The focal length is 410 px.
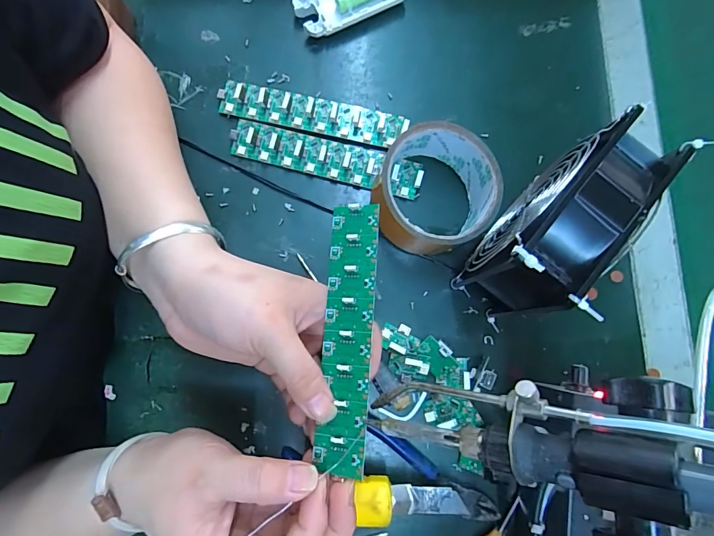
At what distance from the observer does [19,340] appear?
0.218 metres

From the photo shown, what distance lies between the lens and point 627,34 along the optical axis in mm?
366

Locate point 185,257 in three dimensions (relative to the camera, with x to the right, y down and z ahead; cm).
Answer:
(-9.8, -0.6, 23.4)

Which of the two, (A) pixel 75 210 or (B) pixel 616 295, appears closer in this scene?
(A) pixel 75 210

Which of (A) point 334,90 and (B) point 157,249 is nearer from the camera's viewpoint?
(B) point 157,249

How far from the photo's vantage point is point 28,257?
21.0 cm

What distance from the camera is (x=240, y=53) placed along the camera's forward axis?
35.8 centimetres

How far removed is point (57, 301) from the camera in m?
0.232

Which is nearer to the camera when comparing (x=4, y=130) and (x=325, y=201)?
(x=4, y=130)

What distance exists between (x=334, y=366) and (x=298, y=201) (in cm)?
15.1

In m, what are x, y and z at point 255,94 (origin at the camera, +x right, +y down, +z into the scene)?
(-0.087, -0.147, 0.349)

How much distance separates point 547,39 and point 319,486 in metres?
0.403

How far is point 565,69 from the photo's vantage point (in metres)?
0.364

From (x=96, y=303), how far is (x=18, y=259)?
0.066m

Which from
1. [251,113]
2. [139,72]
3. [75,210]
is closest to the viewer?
[75,210]

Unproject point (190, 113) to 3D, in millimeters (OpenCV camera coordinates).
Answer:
(-142, -132, 351)

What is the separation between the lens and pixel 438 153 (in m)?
0.335

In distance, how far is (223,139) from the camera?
1.125 ft

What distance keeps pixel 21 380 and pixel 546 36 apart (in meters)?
0.469

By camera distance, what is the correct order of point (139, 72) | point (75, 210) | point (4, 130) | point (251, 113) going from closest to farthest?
point (4, 130), point (75, 210), point (139, 72), point (251, 113)

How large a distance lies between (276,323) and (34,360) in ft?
0.449

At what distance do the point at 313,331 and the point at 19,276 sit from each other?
0.160m

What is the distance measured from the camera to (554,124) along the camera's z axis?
35.6cm
